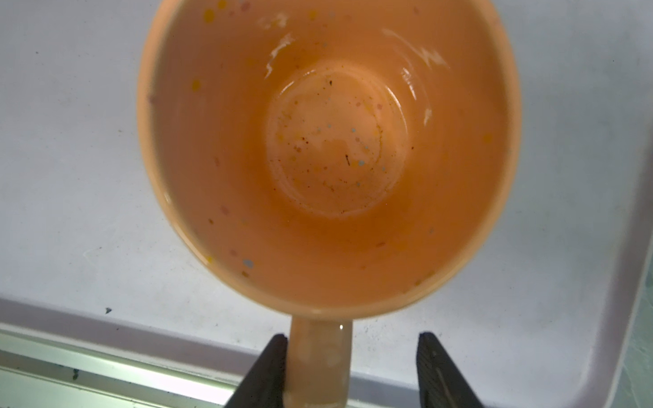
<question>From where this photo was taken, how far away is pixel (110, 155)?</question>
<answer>Estimated at 16.6 cm.</answer>
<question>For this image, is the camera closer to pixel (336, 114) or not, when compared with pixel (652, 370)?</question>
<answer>Yep.</answer>
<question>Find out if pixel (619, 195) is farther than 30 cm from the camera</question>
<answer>Nope.</answer>
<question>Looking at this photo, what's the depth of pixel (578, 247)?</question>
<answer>Maybe 16.1 cm.</answer>
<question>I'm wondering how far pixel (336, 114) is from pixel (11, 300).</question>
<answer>Estimated: 19.1 cm.</answer>
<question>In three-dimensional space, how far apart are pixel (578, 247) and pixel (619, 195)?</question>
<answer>That's roughly 3.6 cm.</answer>
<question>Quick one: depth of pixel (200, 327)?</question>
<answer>Maybe 17.6 cm.</answer>
